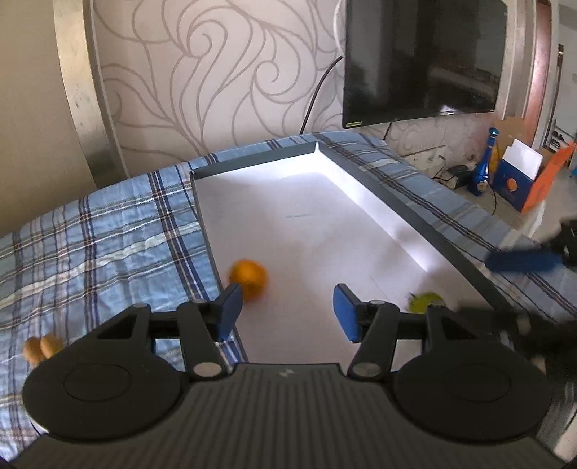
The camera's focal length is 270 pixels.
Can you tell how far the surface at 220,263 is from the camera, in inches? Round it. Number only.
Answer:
9
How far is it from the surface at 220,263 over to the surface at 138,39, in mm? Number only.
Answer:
405
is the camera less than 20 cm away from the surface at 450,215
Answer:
no
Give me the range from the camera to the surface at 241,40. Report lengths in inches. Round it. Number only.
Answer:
16
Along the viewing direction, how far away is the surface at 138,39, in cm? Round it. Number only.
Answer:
32
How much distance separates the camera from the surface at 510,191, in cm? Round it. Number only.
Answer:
91
